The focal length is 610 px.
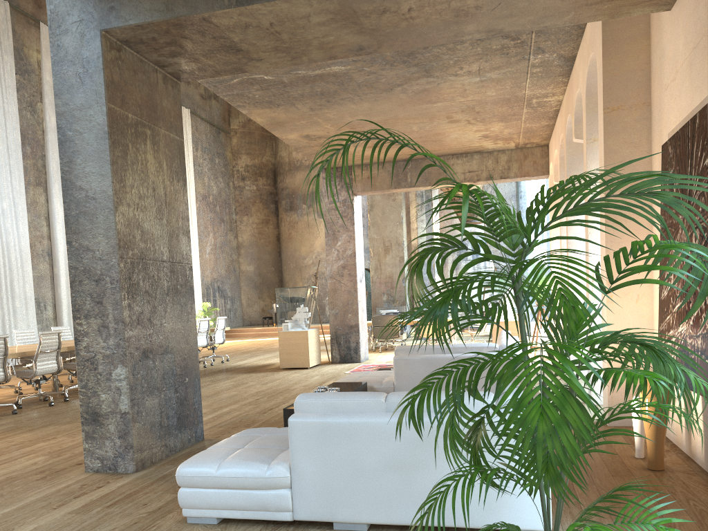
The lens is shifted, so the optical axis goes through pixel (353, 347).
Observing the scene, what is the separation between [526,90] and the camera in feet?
26.0

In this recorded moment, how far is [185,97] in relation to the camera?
2288 cm

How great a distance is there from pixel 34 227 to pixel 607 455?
49.6ft

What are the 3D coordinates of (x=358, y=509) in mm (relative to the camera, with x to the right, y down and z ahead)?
(24, 858, 3226)

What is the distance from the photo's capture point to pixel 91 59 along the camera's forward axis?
4.42 metres

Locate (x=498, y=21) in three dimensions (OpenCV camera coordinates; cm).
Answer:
(108, -244, 454)

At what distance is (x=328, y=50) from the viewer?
4912 mm

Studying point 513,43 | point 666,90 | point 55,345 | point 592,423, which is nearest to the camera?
point 592,423

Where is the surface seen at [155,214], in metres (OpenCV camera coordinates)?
(-1.64, -1.10, 5.02)

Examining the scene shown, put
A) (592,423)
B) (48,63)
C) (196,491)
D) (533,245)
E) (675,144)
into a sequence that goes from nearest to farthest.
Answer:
(592,423), (533,245), (196,491), (675,144), (48,63)

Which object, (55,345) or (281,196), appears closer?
(55,345)

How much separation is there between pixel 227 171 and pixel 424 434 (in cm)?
2511

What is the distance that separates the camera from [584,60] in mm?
6247

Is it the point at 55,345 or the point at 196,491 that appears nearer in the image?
the point at 196,491

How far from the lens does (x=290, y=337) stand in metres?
11.4

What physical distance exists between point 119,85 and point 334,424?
3.22 m

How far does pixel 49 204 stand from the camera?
51.6 feet

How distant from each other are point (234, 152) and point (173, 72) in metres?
22.7

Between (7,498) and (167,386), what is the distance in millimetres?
1445

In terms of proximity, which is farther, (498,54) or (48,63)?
(48,63)

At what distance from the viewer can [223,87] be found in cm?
727

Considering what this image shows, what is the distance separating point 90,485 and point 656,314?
4726mm

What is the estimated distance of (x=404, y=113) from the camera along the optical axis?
8610mm
